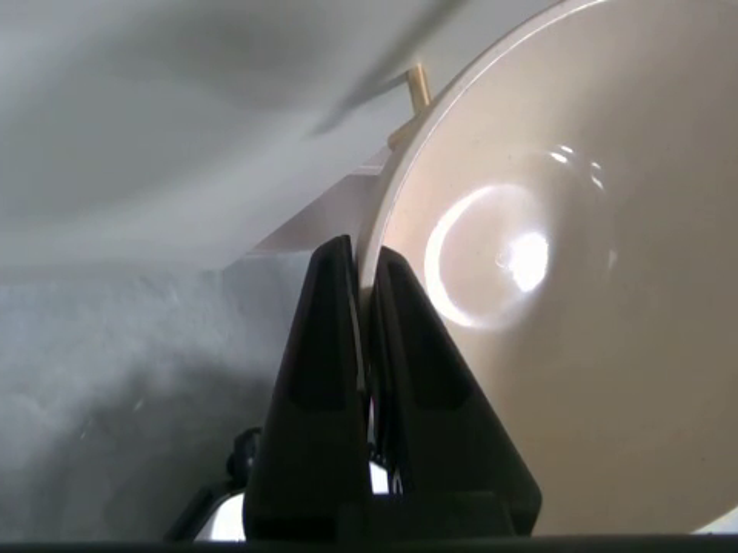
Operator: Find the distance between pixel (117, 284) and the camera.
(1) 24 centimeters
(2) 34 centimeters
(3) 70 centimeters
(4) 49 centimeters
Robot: 3
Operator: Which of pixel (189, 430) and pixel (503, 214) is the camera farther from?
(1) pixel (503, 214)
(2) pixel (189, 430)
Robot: 2
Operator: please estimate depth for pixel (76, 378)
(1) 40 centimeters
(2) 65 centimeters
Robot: 2
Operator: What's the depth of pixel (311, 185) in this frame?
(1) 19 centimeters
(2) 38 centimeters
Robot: 2
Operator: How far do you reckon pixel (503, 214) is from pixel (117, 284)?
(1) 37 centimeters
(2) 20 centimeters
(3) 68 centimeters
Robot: 3
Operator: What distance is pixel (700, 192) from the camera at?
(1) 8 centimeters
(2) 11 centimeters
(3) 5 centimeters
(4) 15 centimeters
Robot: 4
